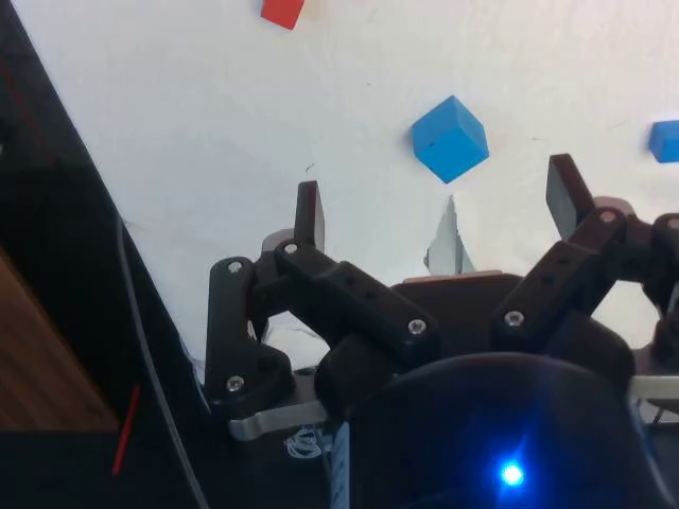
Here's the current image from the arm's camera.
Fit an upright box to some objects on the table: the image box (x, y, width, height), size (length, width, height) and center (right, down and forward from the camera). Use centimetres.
blue cube: [412, 96, 77, 87], [5.3, 5.1, 5.3], [10.3, -11.1, 60.4] cm

